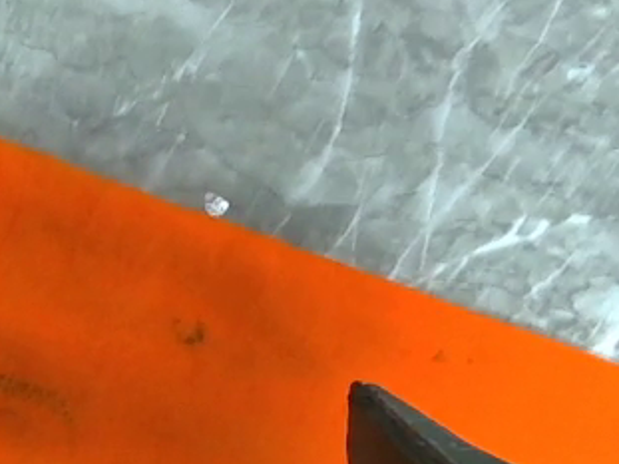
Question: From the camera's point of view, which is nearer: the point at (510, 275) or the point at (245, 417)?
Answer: The point at (245, 417).

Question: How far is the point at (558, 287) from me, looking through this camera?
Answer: Approx. 262mm.

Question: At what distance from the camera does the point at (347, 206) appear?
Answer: Approx. 228mm.

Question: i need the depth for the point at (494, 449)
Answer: Approx. 254mm.

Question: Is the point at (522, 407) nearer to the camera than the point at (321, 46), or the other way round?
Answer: The point at (321, 46).

